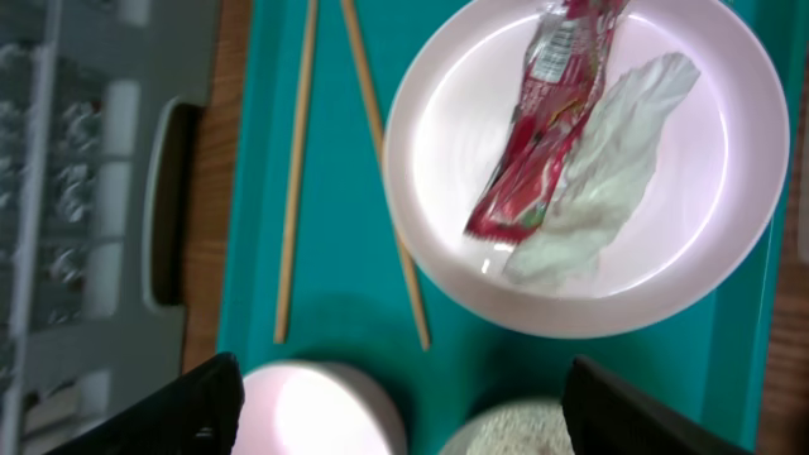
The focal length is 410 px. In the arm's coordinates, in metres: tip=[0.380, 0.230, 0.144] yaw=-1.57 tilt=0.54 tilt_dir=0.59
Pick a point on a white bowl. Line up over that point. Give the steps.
White bowl: at (319, 410)
Spot straight below the gripper: (479, 294)
Gap right in the image ≈ -0.091 m
Gap up in the image ≈ -0.072 m
Image right, in the arm's axes = (cos(yaw), sin(yaw)) = (cos(-1.57), sin(-1.57)) = (0.001, -1.000)
Image up, in the arm's axes = (-sin(yaw), cos(yaw)) = (1.000, 0.001)
Move = gap right × image right + gap up × image up = -0.091 × (0.001, -1.000) + (-0.072) × (1.000, 0.001) = (-0.072, 0.091) m
New position = tip + move = (0.380, 0.230) + (-0.072, 0.091) = (0.308, 0.321) m
Distance to move = √((-0.072)² + 0.091²) = 0.116 m
Lined up before moving (within 0.02 m)? 0.116 ≥ 0.02, so no
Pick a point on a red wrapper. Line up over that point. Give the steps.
Red wrapper: at (569, 49)
Spot straight below the gripper: (479, 294)
Gap right in the image ≈ 0.044 m
Gap up in the image ≈ 0.126 m
Image right, in the arm's axes = (cos(yaw), sin(yaw)) = (cos(-1.57), sin(-1.57)) = (0.001, -1.000)
Image up, in the arm's axes = (-sin(yaw), cos(yaw)) = (1.000, 0.001)
Move = gap right × image right + gap up × image up = 0.044 × (0.001, -1.000) + 0.126 × (1.000, 0.001) = (0.126, -0.044) m
New position = tip + move = (0.380, 0.230) + (0.126, -0.044) = (0.506, 0.186) m
Distance to move = √(0.126² + (-0.044)²) = 0.133 m
Lined up before moving (within 0.02 m)? 0.133 ≥ 0.02, so no
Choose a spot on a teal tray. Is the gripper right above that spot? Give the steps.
Teal tray: at (692, 359)
Spot straight below the gripper: (479, 294)
Gap right in the image ≈ 0.103 m
Gap up in the image ≈ -0.028 m
Image right, in the arm's axes = (cos(yaw), sin(yaw)) = (cos(-1.57), sin(-1.57)) = (0.001, -1.000)
Image up, in the arm's axes = (-sin(yaw), cos(yaw)) = (1.000, 0.001)
Move = gap right × image right + gap up × image up = 0.103 × (0.001, -1.000) + (-0.028) × (1.000, 0.001) = (-0.028, -0.103) m
New position = tip + move = (0.380, 0.230) + (-0.028, -0.103) = (0.352, 0.127) m
Distance to move = √((-0.028)² + (-0.103)²) = 0.107 m
Lined up (within 0.02 m)? 0.107 ≥ 0.02, so no
